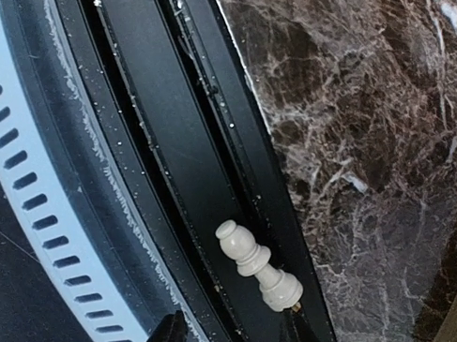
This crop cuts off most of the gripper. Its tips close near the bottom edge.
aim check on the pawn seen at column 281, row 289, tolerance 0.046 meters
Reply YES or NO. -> YES.
